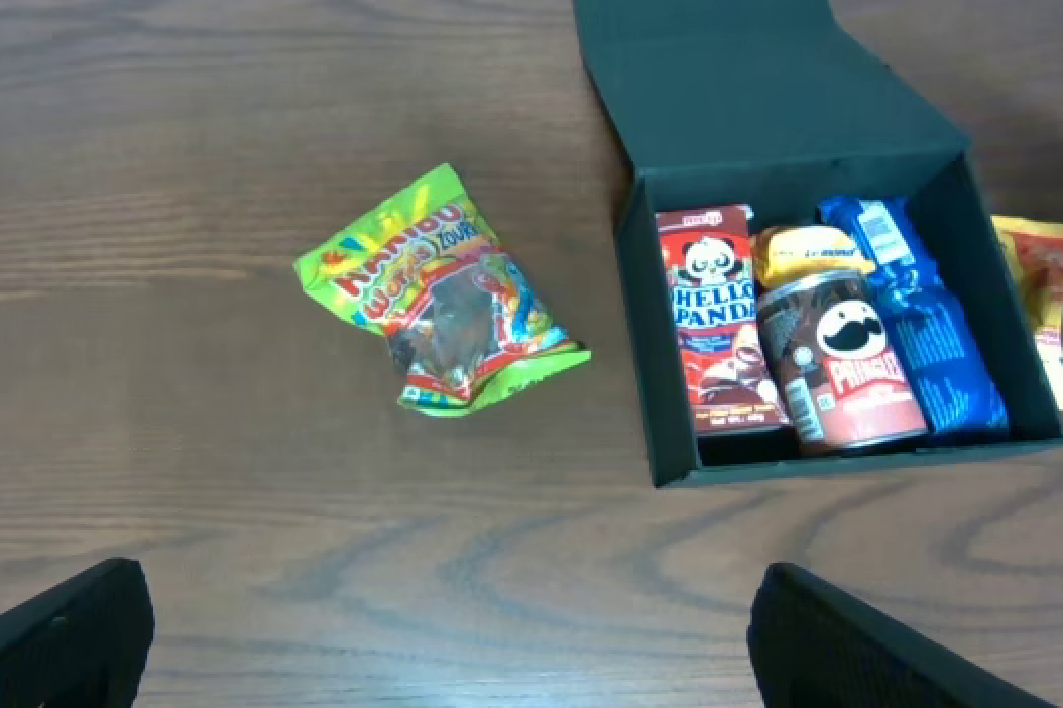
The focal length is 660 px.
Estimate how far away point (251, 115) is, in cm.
52.3
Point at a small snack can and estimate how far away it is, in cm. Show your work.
Location: (832, 360)
Endpoints: (803, 278), (867, 446)
Span in the image = √((867 − 803)² + (446 − 278)²) = 180 px
Actual span ≈ 10.1 cm
Distance = focal length × actual span ÷ span in the image = 660 × 10.1 ÷ 180 = 37.0 cm
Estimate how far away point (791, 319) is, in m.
0.384
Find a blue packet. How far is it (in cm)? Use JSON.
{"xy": [916, 305], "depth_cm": 39.1}
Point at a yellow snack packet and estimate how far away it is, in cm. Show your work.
Location: (795, 251)
Endpoints: (756, 261), (855, 244)
Span in the image = √((855 − 756)² + (261 − 244)²) = 100 px
Actual span ≈ 5.8 cm
Distance = focal length × actual span ÷ span in the image = 660 × 5.8 ÷ 100 = 38.3 cm
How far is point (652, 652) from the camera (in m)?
0.392
